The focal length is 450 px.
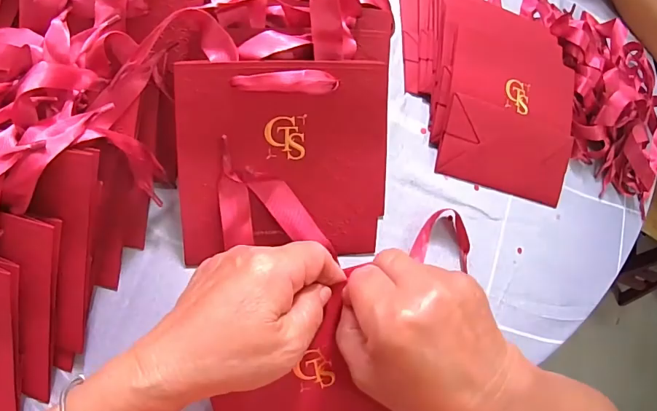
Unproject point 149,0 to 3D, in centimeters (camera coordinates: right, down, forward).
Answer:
(-11.5, -14.0, 26.2)

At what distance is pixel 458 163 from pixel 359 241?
0.120 meters

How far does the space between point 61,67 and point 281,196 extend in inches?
6.40

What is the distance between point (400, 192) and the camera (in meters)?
0.355

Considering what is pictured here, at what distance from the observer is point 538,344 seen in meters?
0.349

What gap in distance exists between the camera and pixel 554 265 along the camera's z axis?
0.377m

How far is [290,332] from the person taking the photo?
211 millimetres

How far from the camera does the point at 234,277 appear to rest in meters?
0.211

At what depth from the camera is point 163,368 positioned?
188 millimetres

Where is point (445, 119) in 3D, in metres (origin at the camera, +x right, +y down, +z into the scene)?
(0.099, -0.072, 0.361)

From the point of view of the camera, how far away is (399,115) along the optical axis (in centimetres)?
37.7

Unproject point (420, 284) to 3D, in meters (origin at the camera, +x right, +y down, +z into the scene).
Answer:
(0.045, 0.037, 0.210)

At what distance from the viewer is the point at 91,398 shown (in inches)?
7.51

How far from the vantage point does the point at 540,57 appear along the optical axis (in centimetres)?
38.4
